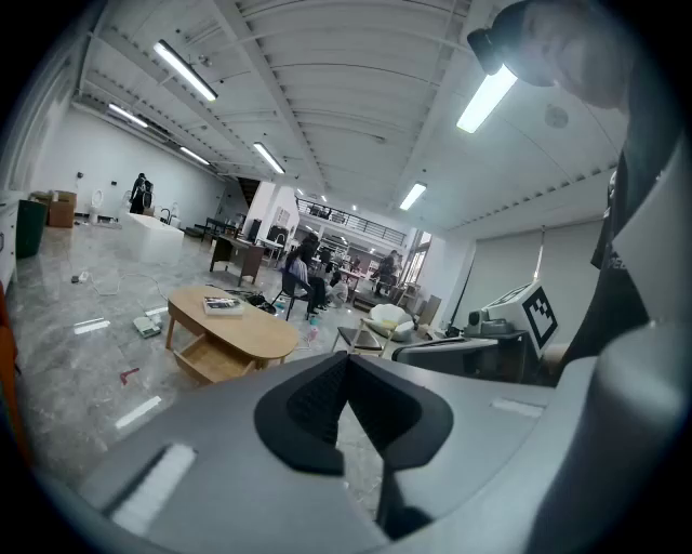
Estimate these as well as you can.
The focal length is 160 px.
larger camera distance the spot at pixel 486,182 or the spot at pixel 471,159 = spot at pixel 486,182
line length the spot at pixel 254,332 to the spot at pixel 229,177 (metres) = 6.30
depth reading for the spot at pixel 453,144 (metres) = 1.53
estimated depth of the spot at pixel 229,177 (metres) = 4.57
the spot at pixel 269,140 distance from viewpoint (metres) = 2.69
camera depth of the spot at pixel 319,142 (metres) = 2.47
